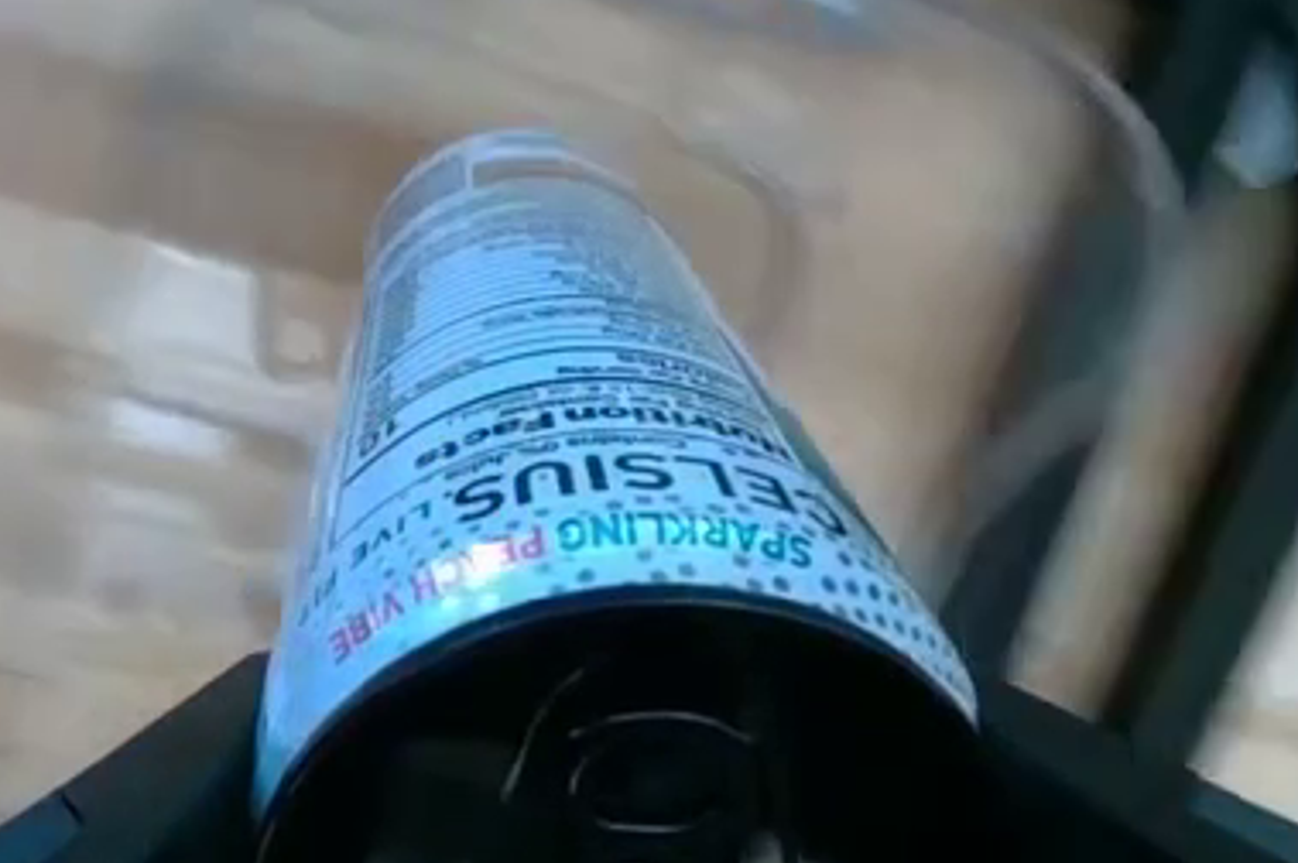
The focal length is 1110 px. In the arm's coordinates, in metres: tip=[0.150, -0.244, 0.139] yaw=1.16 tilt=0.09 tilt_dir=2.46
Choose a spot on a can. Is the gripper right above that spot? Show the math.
Can: at (621, 772)
Going straight down, the gripper lands at: (599, 690)
Gap right in the image ≈ -0.002 m
Gap up in the image ≈ 0.008 m, ignoring height (the point only appears below the landing spot because of the viewpoint)
Image right, in the arm's axes = (cos(yaw), sin(yaw)) = (cos(1.16), sin(1.16)) = (0.399, 0.917)
Image up, in the arm's axes = (-sin(yaw), cos(yaw)) = (-0.917, 0.399)
Move = gap right * image right + gap up * image up = -0.002 * (0.399, 0.917) + 0.008 * (-0.917, 0.399) = (-0.008, 0.001) m
New position = tip + move = (0.150, -0.244) + (-0.008, 0.001) = (0.142, -0.243) m
Distance to move = sqrt((-0.008)^2 + 0.001^2) = 0.008 m
Lined up (within 0.02 m)? 0.008 < 0.02, so yes
